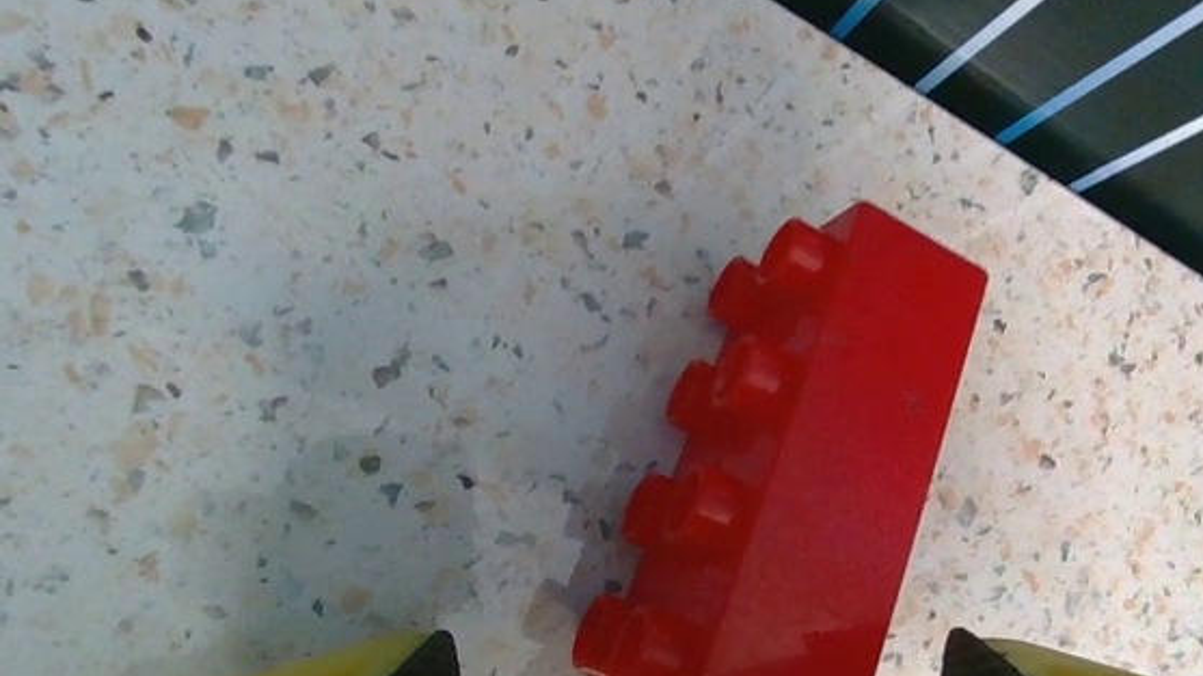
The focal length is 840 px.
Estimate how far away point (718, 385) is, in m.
0.106
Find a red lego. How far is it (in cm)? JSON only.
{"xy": [800, 504], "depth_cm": 9.4}
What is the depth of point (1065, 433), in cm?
14.3
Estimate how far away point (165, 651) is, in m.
0.091
